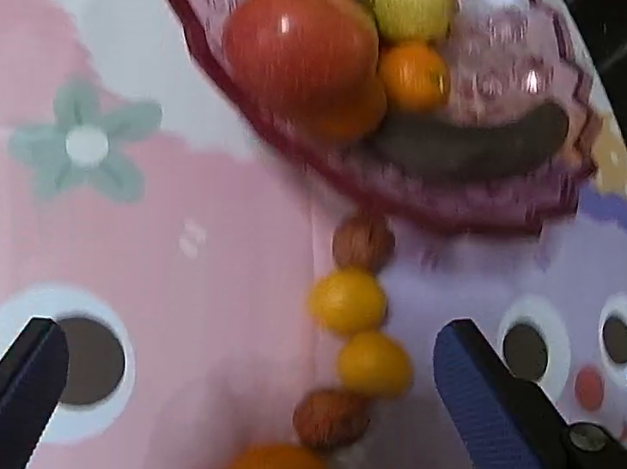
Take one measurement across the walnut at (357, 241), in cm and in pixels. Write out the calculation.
Actual size ~ 3.0 cm
Edges: (332, 238), (394, 247)
Size in pixels = sqrt((394 - 332)**2 + (247 - 238)**2) = 63 px
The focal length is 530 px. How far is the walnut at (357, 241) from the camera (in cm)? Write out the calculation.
Depth = focal length * actual size / size in pixels = 530 * 3.0 / 63 = 25.2 cm
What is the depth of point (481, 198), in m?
0.250
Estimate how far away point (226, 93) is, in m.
0.204
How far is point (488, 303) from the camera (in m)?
0.278
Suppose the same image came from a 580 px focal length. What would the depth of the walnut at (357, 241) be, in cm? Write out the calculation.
Depth = focal length * actual size / size in pixels = 580 * 3.0 / 63 = 27.6 cm
